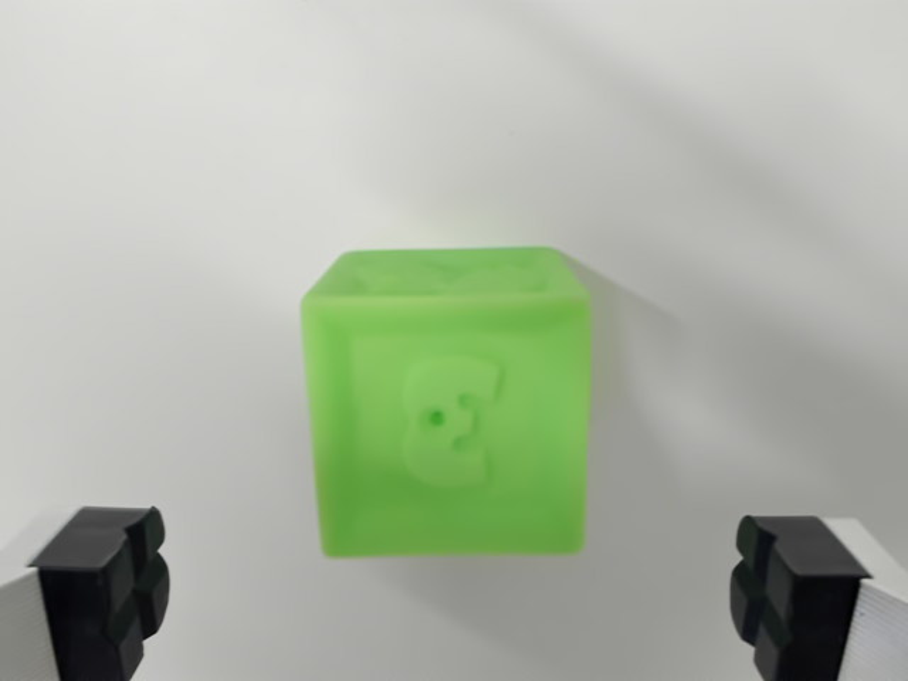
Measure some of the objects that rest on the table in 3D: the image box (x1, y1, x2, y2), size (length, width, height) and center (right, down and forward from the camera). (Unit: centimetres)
1. green rubber block: [302, 248, 590, 556]; [5.4, 5.2, 5.3]; [-0.1, 0.9, 16.2] cm

